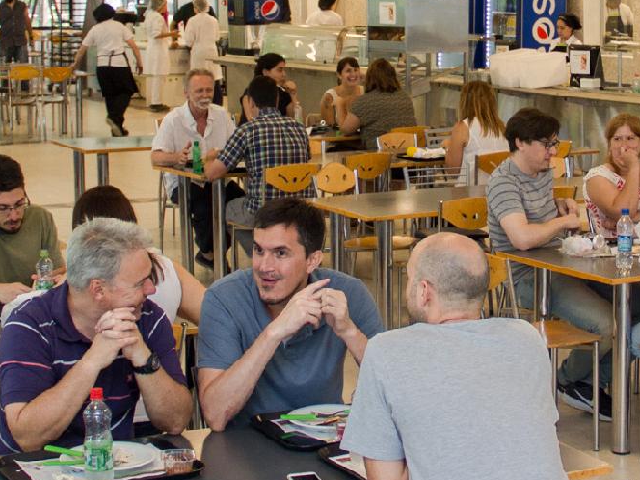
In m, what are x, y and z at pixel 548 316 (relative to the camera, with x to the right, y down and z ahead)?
(0.87, 0.29, 6.22)

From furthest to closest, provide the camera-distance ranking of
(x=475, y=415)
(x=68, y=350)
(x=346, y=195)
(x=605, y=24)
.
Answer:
1. (x=605, y=24)
2. (x=346, y=195)
3. (x=68, y=350)
4. (x=475, y=415)

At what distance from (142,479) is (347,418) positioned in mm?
462

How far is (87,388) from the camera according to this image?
11.5ft

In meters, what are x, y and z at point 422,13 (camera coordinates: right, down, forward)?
(0.79, -1.74, 12.71)

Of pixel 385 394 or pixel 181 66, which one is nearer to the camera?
pixel 385 394

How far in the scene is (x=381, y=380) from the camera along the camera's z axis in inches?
121

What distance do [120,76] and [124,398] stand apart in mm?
12063

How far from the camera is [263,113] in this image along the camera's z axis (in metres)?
8.21

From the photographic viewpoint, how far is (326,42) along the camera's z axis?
14.7m

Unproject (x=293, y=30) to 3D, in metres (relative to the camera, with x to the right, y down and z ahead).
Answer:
(-0.24, -1.92, 15.19)

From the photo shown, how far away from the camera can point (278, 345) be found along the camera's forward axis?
147 inches

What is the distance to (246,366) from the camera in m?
3.63

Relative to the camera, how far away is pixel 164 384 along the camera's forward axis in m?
3.64

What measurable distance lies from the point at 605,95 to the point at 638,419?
5.45 m

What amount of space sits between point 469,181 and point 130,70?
7.98m

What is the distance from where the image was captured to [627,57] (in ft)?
40.9

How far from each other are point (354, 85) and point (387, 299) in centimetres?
368

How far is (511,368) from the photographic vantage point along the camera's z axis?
3.06 metres

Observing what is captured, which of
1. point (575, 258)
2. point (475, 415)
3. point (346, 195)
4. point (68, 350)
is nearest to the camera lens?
point (475, 415)

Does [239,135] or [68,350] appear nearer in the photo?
[68,350]

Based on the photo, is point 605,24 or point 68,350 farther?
point 605,24

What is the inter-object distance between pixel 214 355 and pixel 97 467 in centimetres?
57
